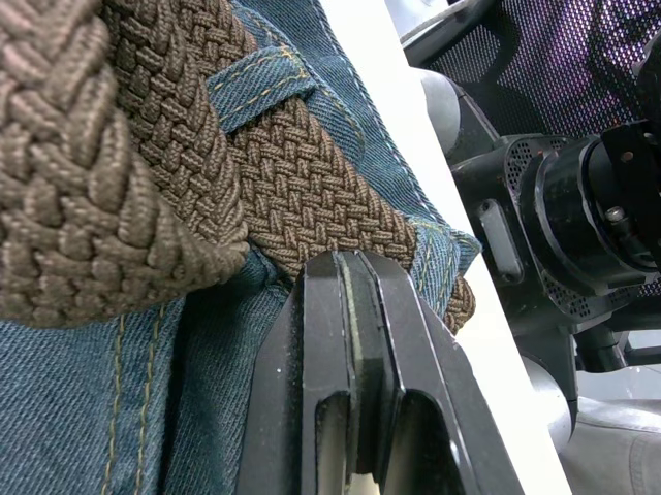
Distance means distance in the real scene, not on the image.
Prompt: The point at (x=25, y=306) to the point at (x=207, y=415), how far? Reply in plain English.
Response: That's roughly 0.046 m.

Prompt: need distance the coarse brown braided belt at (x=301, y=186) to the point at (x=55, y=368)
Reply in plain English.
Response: Looks like 0.061 m.

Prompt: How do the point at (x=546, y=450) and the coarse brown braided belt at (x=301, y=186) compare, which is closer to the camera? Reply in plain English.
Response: Closer: the coarse brown braided belt at (x=301, y=186)

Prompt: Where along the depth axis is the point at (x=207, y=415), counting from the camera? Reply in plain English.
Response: It's 0.085 m away.

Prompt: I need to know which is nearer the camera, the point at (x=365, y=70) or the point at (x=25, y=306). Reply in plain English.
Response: The point at (x=25, y=306), I think.

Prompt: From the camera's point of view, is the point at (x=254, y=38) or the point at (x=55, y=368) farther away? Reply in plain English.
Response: The farther one is the point at (x=254, y=38).

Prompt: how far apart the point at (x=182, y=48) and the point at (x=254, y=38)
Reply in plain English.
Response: My estimate is 0.033 m.

